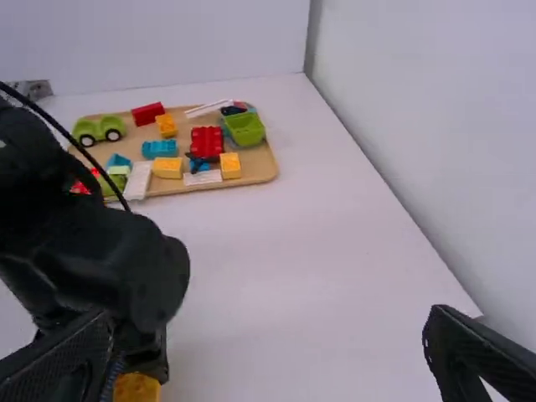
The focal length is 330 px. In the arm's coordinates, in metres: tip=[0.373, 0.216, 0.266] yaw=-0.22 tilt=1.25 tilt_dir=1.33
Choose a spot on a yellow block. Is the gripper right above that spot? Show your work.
Yellow block: pixel (136, 388)
Where the gripper would land: below the picture
Offset right in the picture ≈ -0.115 m
Offset up in the picture ≈ 0.054 m
Picture right, in the arm's axes = (cos(yaw), sin(yaw)) = (cos(-0.22), sin(-0.22)) = (0.976, -0.218)
Picture up, in the arm's axes = (-sin(yaw), cos(yaw)) = (0.218, 0.976)
Move = offset right · picture right + offset up · picture up = -0.115 · (0.976, -0.218) + 0.054 · (0.218, 0.976) = (-0.100, 0.078) m
Goal = tip + move = (0.373, 0.216) + (-0.100, 0.078) = (0.273, 0.294) m
Distance to move = √((-0.100)² + 0.078²) = 0.127 m
Lined up (within 0.02 m)? 0.127 ≥ 0.02, so no
